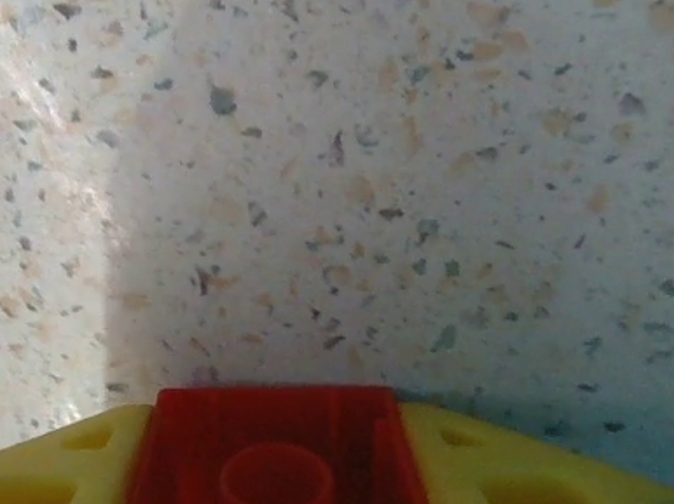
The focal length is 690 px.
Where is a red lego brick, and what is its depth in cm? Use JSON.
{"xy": [275, 492], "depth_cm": 8.3}
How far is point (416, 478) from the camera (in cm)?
7.4
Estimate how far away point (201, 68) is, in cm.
8.5
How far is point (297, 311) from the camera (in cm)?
9.2
